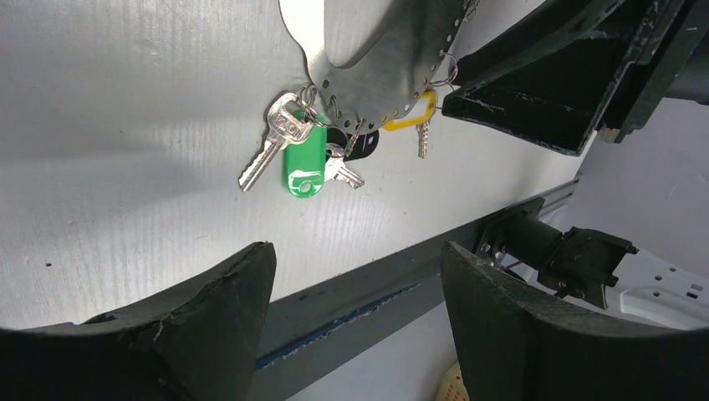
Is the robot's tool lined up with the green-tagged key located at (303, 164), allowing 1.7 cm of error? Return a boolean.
False
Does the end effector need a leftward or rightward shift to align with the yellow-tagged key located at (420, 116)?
right
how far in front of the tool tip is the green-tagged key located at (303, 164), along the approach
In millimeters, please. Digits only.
56
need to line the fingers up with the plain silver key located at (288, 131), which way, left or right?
left
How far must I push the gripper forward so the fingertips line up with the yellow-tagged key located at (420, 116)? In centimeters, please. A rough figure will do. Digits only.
12
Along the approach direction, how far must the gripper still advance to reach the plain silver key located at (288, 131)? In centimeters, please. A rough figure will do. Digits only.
6
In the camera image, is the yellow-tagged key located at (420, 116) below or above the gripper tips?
Above
